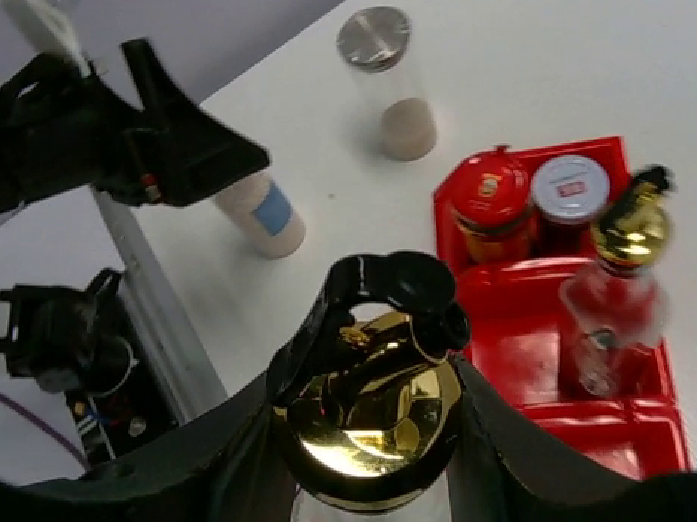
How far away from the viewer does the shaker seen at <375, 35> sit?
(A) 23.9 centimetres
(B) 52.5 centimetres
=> B
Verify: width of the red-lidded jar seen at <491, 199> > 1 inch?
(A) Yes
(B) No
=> A
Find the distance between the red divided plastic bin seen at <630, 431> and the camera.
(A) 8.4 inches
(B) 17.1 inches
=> B
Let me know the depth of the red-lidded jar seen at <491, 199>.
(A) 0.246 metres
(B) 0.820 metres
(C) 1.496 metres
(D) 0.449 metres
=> D
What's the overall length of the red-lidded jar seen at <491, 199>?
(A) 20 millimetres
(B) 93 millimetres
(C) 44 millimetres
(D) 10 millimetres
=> B
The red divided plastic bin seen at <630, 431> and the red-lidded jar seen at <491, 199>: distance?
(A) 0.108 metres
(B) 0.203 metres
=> B
